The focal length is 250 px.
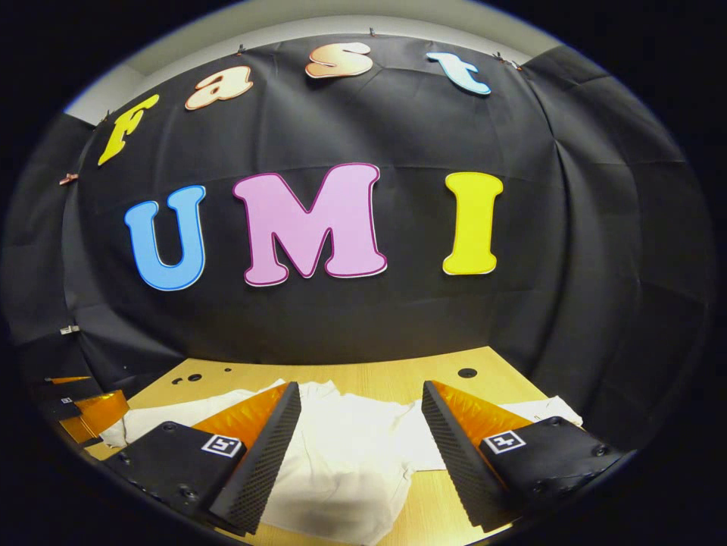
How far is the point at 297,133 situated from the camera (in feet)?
1.628

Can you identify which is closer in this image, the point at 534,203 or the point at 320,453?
the point at 320,453

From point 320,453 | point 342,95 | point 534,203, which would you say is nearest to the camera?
point 320,453

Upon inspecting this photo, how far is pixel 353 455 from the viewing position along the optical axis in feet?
0.985

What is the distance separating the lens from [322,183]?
0.533 meters

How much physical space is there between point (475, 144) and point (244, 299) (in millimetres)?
801

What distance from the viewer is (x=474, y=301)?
0.655 m

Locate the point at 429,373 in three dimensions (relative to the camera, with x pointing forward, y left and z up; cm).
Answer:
(59.8, -18.5, -31.1)

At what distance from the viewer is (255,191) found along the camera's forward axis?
20.22 inches

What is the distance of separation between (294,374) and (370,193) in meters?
0.594

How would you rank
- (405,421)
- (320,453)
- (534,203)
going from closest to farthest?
(320,453) → (405,421) → (534,203)

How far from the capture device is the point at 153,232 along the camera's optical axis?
48.3 centimetres

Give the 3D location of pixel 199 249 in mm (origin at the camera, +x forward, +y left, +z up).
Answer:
(526, 426, 74)

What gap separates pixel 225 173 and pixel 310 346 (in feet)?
1.926

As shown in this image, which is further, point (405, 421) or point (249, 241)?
point (249, 241)

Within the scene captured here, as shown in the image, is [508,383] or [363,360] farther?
[363,360]

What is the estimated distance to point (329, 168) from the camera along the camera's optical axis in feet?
1.731

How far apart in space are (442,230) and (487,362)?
45.2 cm

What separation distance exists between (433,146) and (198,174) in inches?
24.76

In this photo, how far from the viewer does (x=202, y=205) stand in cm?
50.6

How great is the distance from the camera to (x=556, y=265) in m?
0.637

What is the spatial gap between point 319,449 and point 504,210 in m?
0.784

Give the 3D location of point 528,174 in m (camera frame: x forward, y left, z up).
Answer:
(0.570, -0.516, 0.349)
